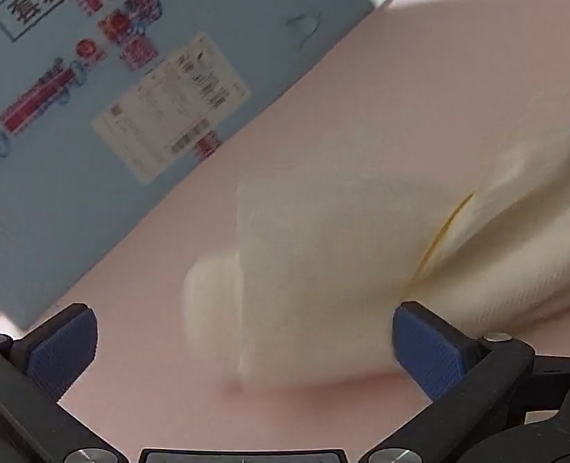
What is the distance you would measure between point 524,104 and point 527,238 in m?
0.113

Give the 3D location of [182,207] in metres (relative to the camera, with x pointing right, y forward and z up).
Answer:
(-0.082, 0.406, 0.019)

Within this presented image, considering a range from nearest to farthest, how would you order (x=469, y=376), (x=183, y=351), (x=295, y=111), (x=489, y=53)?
(x=469, y=376), (x=183, y=351), (x=489, y=53), (x=295, y=111)

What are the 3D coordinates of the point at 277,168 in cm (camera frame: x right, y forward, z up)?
(-0.5, 35.5, 4.3)

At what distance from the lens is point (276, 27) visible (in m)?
0.452

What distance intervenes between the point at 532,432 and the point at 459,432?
11 mm

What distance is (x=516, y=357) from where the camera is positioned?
9.6 cm

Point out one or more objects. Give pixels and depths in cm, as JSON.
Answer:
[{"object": "bag", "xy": [356, 253], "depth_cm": 16.1}]

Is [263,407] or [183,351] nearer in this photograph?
[263,407]

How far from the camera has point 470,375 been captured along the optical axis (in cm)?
8.9

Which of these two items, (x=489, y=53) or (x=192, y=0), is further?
(x=192, y=0)

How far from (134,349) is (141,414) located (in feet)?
0.188

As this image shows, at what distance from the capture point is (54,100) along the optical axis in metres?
0.388

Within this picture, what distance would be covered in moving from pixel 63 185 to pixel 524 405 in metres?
0.399

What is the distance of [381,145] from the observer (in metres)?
0.292

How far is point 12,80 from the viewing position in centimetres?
36.9

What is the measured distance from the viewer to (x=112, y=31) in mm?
394

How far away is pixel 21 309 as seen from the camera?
1.355 feet
